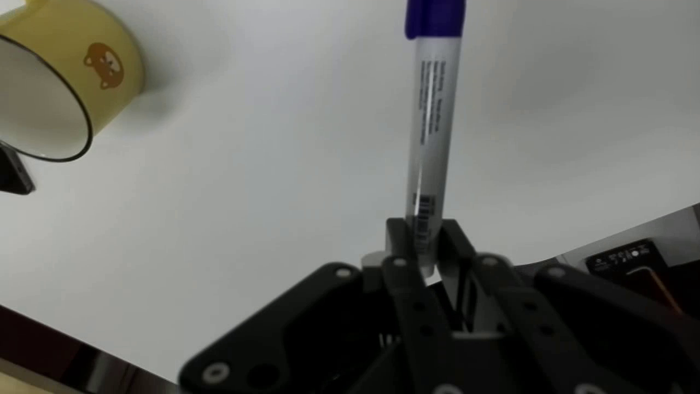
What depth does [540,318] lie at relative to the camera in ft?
0.307

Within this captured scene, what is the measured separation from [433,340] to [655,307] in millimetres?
64

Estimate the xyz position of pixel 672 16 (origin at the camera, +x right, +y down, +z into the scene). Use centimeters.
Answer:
(20.4, -11.6, 25.5)

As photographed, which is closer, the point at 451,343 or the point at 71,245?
the point at 451,343

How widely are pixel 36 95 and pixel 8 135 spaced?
4.0 centimetres

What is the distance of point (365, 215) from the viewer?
411 mm

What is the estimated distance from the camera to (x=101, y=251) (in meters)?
0.515

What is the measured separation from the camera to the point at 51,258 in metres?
0.542

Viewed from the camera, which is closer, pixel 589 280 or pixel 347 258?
pixel 589 280

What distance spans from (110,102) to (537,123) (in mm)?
318

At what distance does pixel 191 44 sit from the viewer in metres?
0.305

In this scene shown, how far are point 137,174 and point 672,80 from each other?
46.5cm

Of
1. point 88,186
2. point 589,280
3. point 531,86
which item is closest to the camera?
point 589,280

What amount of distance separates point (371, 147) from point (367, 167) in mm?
22

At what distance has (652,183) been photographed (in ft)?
1.126

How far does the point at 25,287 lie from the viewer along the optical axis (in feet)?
1.984

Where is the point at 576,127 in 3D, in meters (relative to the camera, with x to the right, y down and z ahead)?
(0.176, -0.056, 0.316)

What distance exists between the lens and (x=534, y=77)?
11.52 inches

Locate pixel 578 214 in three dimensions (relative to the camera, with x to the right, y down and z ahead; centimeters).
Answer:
(21.2, 1.4, 37.7)

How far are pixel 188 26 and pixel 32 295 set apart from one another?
564mm

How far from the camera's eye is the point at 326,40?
29.1 cm

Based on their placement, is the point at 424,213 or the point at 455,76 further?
the point at 424,213

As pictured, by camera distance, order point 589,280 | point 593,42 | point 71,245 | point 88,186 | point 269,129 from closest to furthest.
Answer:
point 589,280
point 593,42
point 269,129
point 88,186
point 71,245
